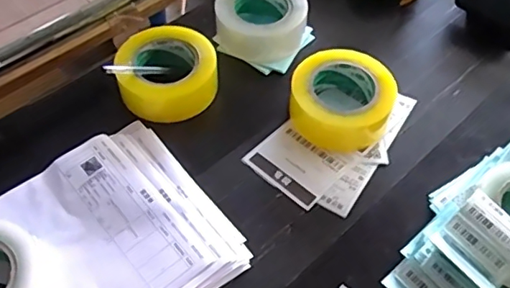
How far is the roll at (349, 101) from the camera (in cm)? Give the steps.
Endpoints: (289, 100), (396, 100)
True size ≈ 12.6 cm
Size in pixels = 396 - 289 = 107 px
Focal length ≈ 540 px
Depth = focal length * true size / size in pixels = 540 * 12.6 / 107 = 63.6 cm
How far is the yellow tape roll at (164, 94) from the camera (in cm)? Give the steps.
Endpoints: (106, 71), (218, 71)
True size ≈ 13.1 cm
Size in pixels = 218 - 106 = 112 px
Depth = focal length * true size / size in pixels = 540 * 13.1 / 112 = 63.2 cm
